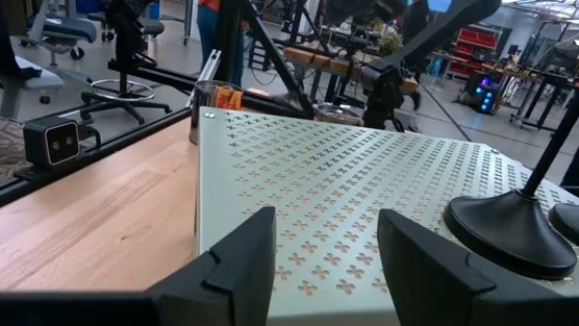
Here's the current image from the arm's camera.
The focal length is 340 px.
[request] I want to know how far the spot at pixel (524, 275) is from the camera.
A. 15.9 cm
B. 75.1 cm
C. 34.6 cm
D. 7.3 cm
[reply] A
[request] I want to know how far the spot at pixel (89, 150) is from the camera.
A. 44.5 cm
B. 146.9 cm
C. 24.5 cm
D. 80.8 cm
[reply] A
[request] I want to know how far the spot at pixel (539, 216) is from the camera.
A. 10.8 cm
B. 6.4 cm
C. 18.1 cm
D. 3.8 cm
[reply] C
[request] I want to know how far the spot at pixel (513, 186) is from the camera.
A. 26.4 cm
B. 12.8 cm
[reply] A
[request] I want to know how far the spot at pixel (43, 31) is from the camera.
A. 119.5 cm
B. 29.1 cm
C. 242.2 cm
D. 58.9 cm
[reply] C
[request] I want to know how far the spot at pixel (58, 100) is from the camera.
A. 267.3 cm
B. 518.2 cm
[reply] A
